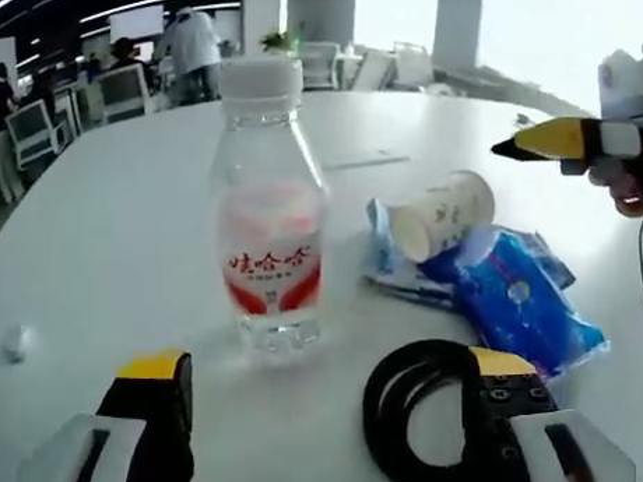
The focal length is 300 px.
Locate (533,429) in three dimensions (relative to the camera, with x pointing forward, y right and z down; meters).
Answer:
(0.052, 0.057, 0.051)

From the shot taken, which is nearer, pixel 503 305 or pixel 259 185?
pixel 259 185

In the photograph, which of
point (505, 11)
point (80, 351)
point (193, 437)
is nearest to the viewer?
point (193, 437)

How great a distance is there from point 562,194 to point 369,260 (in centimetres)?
46.7

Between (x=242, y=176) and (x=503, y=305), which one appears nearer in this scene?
(x=242, y=176)

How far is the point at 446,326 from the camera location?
216 millimetres

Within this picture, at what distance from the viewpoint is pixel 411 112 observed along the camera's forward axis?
76.0 cm

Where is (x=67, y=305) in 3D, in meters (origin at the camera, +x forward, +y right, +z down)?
(0.203, -0.244, 0.065)

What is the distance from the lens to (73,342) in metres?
0.175

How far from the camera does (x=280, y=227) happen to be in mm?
117

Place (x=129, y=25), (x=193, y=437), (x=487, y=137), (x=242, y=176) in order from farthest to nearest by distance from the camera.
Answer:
(x=129, y=25) > (x=487, y=137) > (x=193, y=437) > (x=242, y=176)

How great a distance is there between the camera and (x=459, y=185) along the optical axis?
0.232 m

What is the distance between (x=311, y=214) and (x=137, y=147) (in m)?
0.587

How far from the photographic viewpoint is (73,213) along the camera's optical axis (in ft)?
1.064

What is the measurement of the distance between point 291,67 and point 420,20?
145.41 inches

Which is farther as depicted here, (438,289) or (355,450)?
(438,289)

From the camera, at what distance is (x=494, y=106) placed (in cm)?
109.2

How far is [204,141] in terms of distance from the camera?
0.524 m

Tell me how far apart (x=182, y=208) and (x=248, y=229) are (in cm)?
26.5

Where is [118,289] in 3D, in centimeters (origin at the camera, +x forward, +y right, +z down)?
(22.7, -18.9, 4.8)

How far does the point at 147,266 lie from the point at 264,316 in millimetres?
181

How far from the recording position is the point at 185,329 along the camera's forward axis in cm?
20.5

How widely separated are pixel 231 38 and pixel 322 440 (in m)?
6.255
